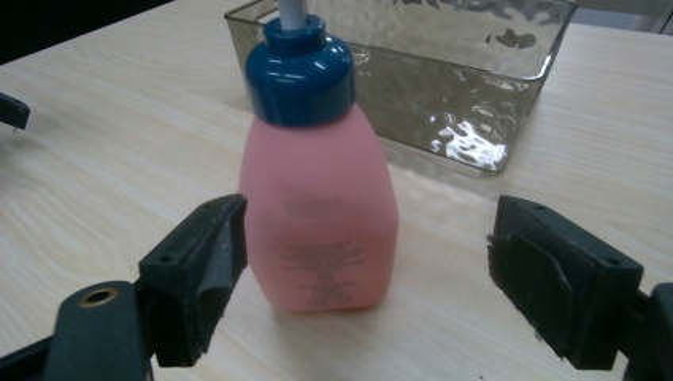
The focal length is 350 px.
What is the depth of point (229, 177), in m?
0.269
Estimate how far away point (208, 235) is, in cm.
7.5
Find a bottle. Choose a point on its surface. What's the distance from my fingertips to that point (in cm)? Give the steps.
Where the fingertips would meet: at (363, 210), depth ≈ 11.2 cm
Bottle: at (316, 186), depth ≈ 12.2 cm
Forward = object depth - fingertip depth = 12.2 - 11.2 = 1.0 cm
Right of the fingertips ≈ -1.6 cm
Down from the fingertips ≈ -0.8 cm
Straight-line distance = √(forward² + right² + down²) = √(1.0² + (-1.6)² + (-0.8)²) = 2.0 cm
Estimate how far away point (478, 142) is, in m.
0.242
